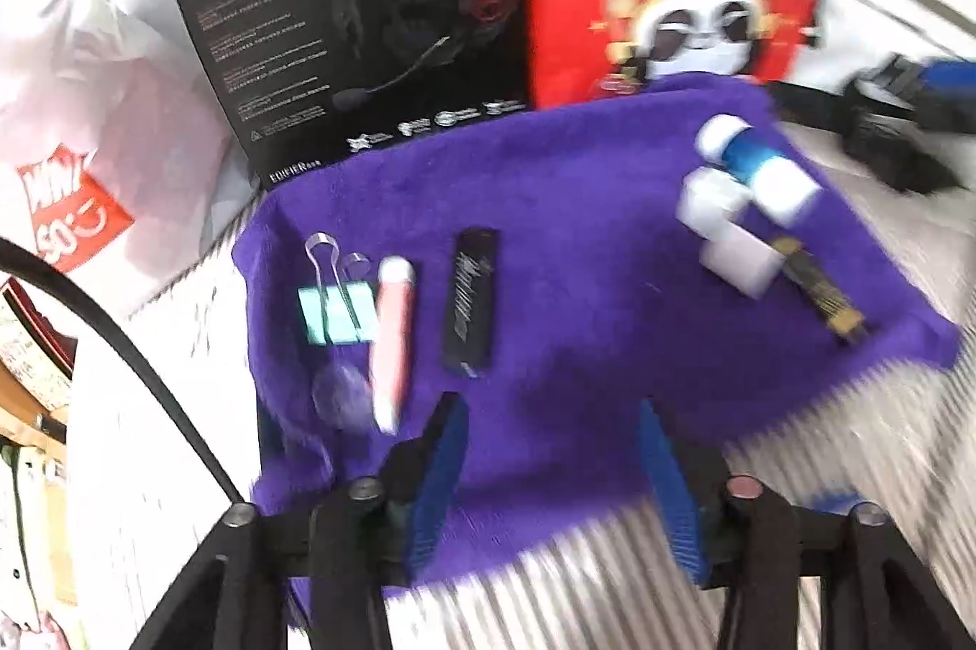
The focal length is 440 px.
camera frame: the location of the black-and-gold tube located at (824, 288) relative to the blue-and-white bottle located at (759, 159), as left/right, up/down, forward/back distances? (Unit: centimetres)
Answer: right by 2.6 centimeters, down by 7.8 centimeters, back by 2.5 centimeters
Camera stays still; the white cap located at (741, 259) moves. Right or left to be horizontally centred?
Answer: left
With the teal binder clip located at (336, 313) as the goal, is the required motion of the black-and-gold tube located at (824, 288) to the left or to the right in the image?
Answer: left
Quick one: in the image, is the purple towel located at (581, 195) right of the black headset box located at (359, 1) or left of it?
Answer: right
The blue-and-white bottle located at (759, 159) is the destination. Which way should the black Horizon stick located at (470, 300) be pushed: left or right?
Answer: right
